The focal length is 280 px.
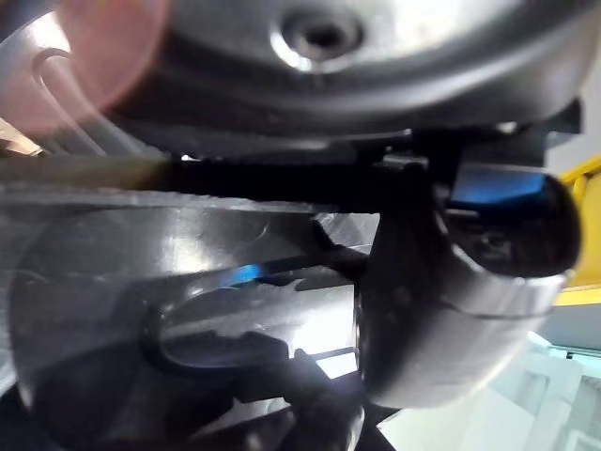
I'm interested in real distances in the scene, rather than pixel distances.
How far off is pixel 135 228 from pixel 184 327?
1.82 inches

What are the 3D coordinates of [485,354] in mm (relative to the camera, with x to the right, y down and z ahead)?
(36, 24, 59)

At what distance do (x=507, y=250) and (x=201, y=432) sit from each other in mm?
113

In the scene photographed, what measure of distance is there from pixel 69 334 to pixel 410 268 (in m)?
0.108

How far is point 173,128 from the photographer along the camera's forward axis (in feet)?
0.193

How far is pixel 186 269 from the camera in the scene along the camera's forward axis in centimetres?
9.8

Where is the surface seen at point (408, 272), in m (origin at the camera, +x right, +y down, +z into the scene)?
(0.023, 0.008, 0.067)

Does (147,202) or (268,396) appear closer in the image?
(147,202)

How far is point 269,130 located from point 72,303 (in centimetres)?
8.5

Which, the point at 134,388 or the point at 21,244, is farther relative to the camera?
the point at 134,388

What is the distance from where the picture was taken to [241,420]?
10.6 cm

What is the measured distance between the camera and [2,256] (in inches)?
3.01

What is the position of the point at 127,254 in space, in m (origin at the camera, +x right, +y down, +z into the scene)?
(-0.059, 0.004, 0.089)

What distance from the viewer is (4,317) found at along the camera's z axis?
8.1cm

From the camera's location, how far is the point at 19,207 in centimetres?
6.9

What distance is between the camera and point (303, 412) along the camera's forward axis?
0.101 metres

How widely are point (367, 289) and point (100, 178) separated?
3.19 inches

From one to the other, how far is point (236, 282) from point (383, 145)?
0.072 metres

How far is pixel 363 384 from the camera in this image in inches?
3.62

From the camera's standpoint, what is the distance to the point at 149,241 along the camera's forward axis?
88mm

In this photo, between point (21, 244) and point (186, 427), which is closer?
point (21, 244)
